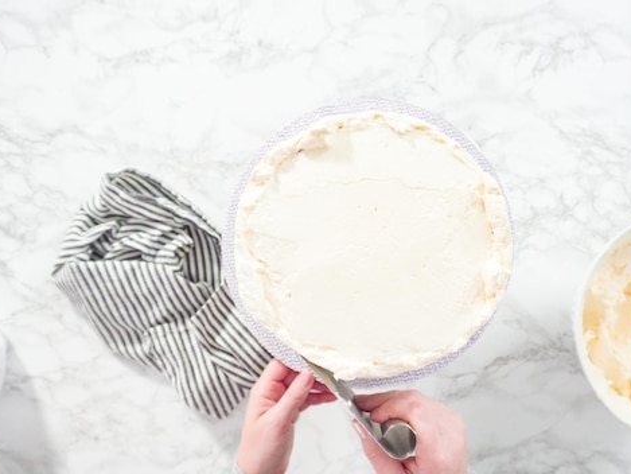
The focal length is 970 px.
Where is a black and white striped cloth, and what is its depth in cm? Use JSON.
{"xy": [160, 291], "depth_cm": 90.0}
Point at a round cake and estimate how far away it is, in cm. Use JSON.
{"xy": [370, 244], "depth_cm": 76.2}
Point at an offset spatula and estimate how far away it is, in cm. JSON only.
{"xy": [380, 432], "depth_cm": 79.1}
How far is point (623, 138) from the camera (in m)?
0.943
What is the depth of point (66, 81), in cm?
94.2
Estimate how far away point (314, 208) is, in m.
0.765
